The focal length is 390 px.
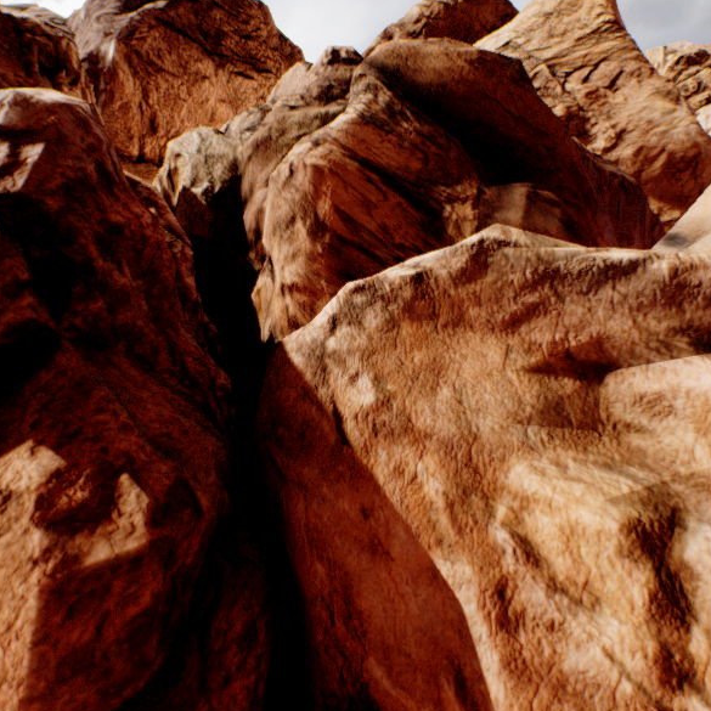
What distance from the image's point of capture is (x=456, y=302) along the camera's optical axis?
5002 millimetres

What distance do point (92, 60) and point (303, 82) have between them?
66.8 feet

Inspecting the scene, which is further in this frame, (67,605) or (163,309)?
(163,309)

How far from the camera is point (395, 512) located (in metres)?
4.61

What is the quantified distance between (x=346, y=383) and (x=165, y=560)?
8.81ft

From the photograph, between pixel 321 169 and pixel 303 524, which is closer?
pixel 303 524

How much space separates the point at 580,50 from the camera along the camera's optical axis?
3275 centimetres

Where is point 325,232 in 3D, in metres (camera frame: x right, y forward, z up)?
(-0.60, 7.53, 2.40)

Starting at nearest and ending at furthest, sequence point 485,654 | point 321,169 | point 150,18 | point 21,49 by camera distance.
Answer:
point 485,654 → point 321,169 → point 21,49 → point 150,18

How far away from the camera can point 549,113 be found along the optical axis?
9.91 m

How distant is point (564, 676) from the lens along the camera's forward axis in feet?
12.3

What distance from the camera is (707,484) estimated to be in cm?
356

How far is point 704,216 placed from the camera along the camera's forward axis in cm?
564

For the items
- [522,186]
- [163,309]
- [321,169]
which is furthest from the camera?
[522,186]

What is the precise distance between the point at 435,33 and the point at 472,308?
2430 inches

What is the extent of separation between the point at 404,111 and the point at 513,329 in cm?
755

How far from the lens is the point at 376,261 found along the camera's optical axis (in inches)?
310

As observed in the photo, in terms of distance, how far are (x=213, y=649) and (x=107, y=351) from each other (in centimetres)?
332

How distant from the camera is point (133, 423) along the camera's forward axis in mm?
3825

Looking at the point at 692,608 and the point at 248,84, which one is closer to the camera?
the point at 692,608

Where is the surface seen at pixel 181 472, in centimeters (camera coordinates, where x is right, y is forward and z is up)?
(-179, 397, -120)

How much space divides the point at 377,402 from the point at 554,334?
2199 mm

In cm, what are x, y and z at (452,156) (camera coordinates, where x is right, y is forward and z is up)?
(237, 951, 489)
